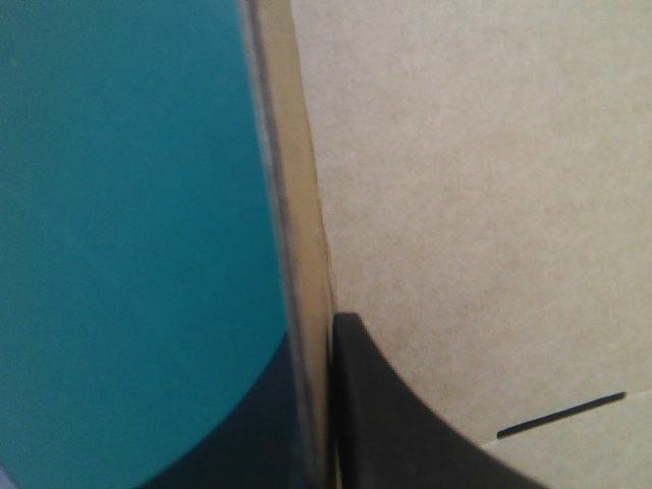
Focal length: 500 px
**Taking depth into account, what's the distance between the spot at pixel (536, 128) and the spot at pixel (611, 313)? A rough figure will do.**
9 cm

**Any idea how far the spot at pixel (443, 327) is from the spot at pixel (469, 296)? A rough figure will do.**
2 cm

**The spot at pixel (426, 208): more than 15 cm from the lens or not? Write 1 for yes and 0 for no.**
1

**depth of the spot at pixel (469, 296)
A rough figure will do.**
24 cm

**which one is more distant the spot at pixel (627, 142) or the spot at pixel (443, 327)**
The spot at pixel (443, 327)

